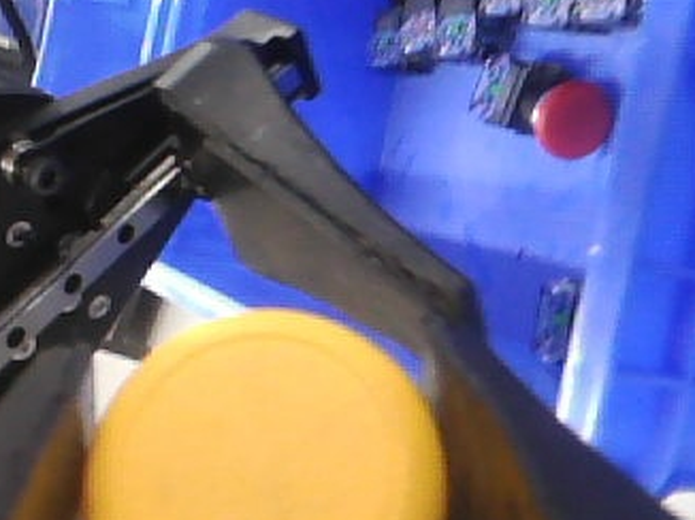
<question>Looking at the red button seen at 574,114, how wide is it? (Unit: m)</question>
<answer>About 0.037m</answer>
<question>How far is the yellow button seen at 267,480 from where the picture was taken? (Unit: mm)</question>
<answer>About 105mm</answer>
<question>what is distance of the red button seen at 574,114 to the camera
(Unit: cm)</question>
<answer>About 49.1cm</answer>
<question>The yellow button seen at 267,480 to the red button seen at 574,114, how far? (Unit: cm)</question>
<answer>About 41.8cm</answer>
